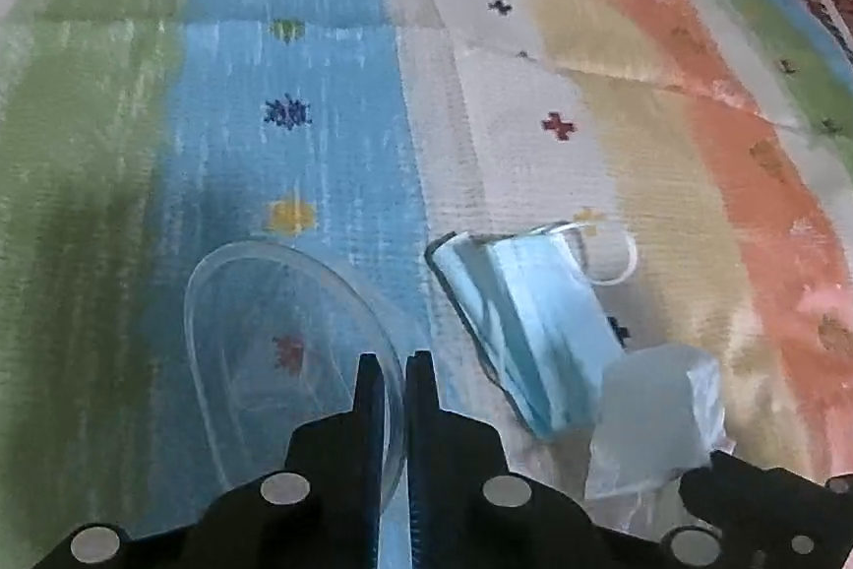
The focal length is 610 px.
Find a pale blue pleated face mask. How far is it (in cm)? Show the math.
Location: (522, 294)
Edge pixels: (530, 232), (551, 437)
Apparent span = √((551 - 530)² + (437 - 232)²) = 206 px
Actual span ≈ 8.3 cm
Distance = focal length · actual span / apparent span = 610 · 8.3 / 206 = 24.6 cm
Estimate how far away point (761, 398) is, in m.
0.262
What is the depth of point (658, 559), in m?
0.065
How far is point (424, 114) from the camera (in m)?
0.304
